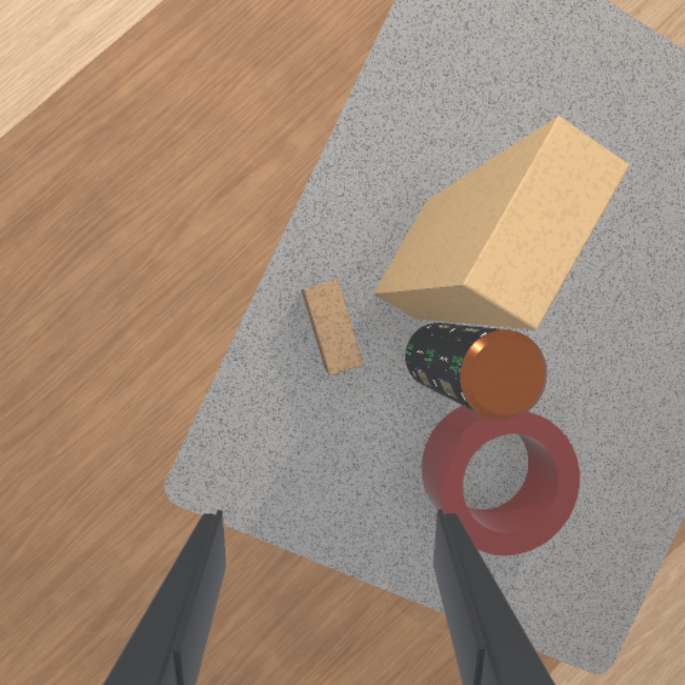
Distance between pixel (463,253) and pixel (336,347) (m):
0.16
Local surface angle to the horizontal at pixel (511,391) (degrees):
0
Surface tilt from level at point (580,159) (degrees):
0
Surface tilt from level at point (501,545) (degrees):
0
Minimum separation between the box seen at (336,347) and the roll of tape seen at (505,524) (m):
0.09
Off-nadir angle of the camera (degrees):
9
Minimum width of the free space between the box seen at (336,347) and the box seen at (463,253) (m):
0.03
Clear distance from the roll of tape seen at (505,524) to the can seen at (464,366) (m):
0.02
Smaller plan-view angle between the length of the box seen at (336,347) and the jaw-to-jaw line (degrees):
73
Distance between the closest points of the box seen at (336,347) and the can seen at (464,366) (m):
0.04
